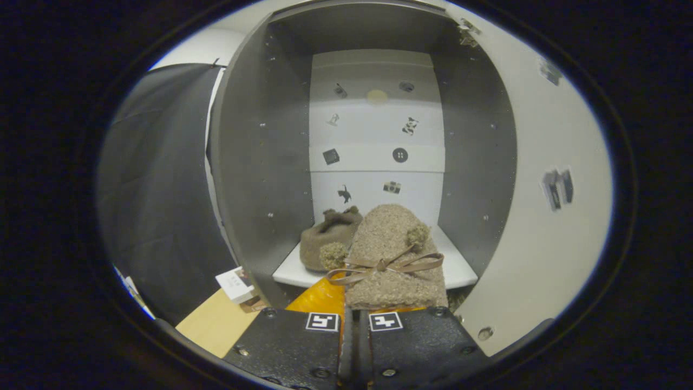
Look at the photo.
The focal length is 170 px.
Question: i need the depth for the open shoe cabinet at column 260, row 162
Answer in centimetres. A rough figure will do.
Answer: about 24 cm

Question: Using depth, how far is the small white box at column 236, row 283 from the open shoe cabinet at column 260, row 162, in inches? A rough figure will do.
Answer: about 19 in

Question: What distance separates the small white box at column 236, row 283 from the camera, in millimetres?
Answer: about 407 mm

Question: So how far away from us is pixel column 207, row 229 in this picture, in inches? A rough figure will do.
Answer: about 25 in

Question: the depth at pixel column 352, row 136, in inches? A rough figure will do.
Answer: about 16 in

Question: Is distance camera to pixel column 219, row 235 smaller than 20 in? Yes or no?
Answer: no

